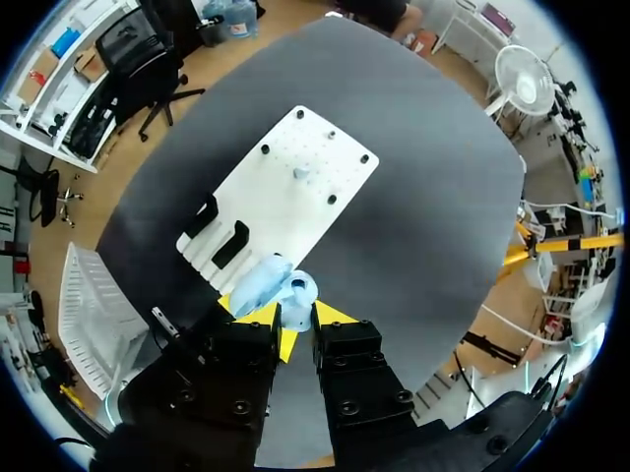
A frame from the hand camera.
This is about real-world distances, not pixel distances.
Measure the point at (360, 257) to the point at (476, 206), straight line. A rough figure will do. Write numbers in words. Twenty-five centimetres.
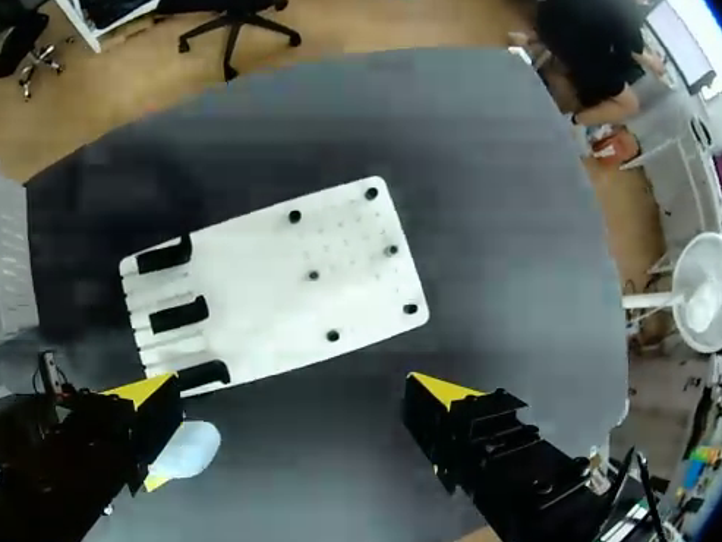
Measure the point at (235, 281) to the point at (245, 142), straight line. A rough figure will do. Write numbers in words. Fifteen centimetres.
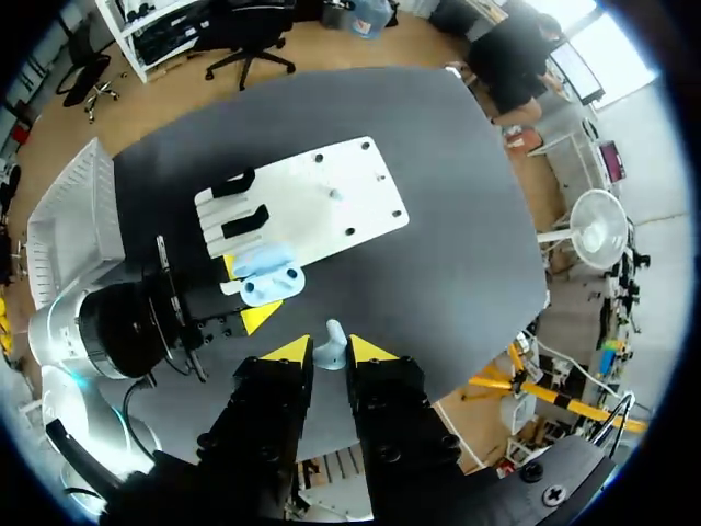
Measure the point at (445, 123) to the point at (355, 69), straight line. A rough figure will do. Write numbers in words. Twenty-two centimetres.
